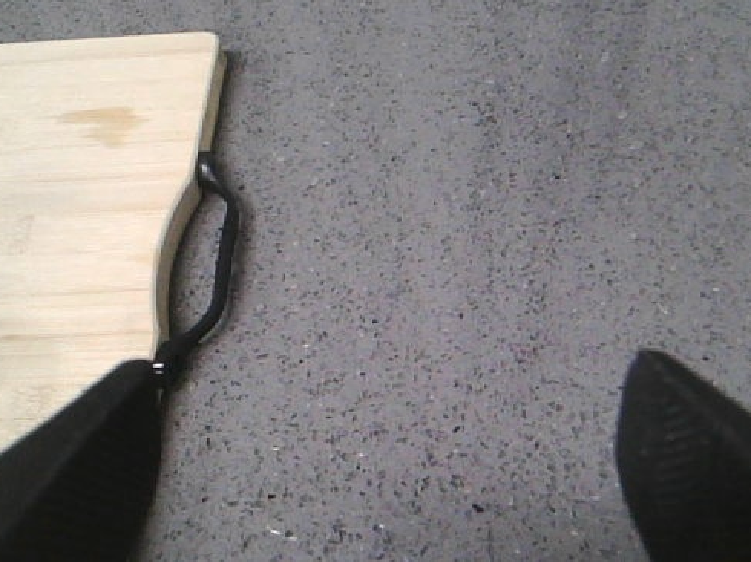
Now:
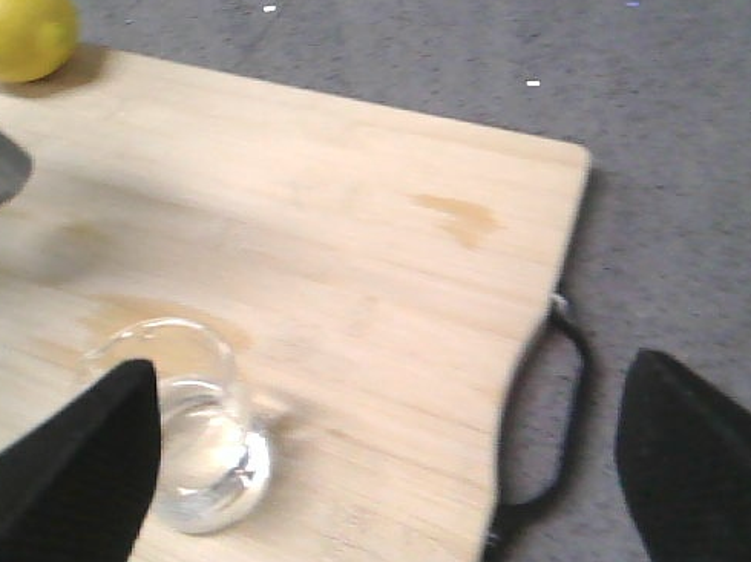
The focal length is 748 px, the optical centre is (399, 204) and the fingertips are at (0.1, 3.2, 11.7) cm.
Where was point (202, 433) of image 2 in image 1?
out of view
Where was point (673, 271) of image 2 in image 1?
[304, 117]
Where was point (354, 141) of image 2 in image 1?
out of view
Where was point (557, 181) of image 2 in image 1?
[190, 68]
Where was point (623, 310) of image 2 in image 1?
[266, 160]
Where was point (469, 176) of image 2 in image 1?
[110, 85]
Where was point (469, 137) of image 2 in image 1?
[104, 50]
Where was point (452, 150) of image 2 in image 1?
[91, 66]
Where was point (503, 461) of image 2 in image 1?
[171, 309]
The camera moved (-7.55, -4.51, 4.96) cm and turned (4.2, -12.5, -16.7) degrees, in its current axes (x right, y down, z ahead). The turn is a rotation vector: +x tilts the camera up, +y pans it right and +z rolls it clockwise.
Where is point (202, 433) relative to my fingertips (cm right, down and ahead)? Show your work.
Same point in image 1: out of view, so can't triangulate
Depth by eye ≈ 27.3 cm
Right of the camera = (x − centre x) × depth / focal length = (202 − 399) × 27.3 / 748 = -7.2 cm
Down from the camera = (y − centre y) × depth / focal length = (433 − 204) × 27.3 / 748 = 8.4 cm
From the fingertips = (right, down, depth) − fingertips = (-7.2, 8.4, 27.3) − (0.1, 3.2, 11.7) = (-7.3, 5.2, 15.6) cm
Would the fingertips close on that exact spot? no
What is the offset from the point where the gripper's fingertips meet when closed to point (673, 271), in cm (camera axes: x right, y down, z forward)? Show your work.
Same point in image 1: (304, 117)
Lens distortion: small
With the camera's turn undone = (304, 117) rotated by (-4.2, 12.5, 16.7) degrees = (487, 172)
Parallax in x = 487 − 673 = -186 px
Pixels from centre = 487 − 399 = 88 px
Depth = (focal length × move right − pixels from centre × move ahead) / parallax = (748 × (-7.55) − 88 × 4.96) / (-186) = (-5647.4 − 436.48) / (-186) = -6083.88 / (-186) = 32.7 cm
Right of the camera = (x − centre x) × depth / focal length = (673 − 399) × 32.7 / 748 = 12.0 cm
Down from the camera = (y − centre y) × depth / focal length = (271 − 204) × 32.7 / 748 = 2.9 cm
From the fingertips = (right, down, depth) − fingertips = (12.0, 2.9, 32.7) − (0.1, 3.2, 11.7) = (11.9, -0.3, 21.0) cm
Would the fingertips close on that exact spot? no
